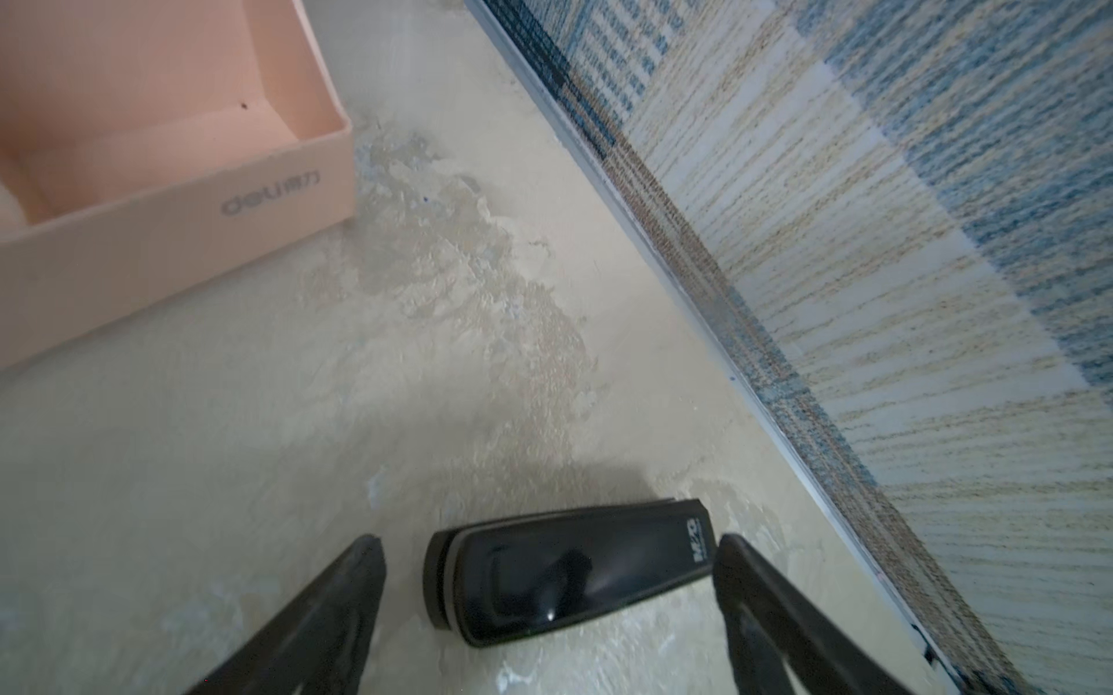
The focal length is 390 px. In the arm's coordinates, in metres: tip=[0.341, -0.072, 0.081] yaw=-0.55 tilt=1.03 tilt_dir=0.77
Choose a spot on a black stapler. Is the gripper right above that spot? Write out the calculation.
Black stapler: at (567, 577)
Spot straight below the gripper: (521, 569)
Offset right in the image: about 0.015 m
Offset up in the image: about -0.002 m
Image right, in the arm's axes = (cos(yaw), sin(yaw)) = (cos(-0.55), sin(-0.55)) = (0.853, -0.523)
Image up, in the arm's axes = (-sin(yaw), cos(yaw)) = (0.523, 0.853)
Move = offset right * image right + offset up * image up = 0.015 * (0.853, -0.523) + (-0.002) * (0.523, 0.853) = (0.012, -0.010) m
Target = tip + move = (0.341, -0.072) + (0.012, -0.010) = (0.353, -0.082) m
Length of the move = sqrt(0.012^2 + (-0.010)^2) = 0.016 m
Lined up (within 0.02 m)? 0.016 < 0.02, so yes
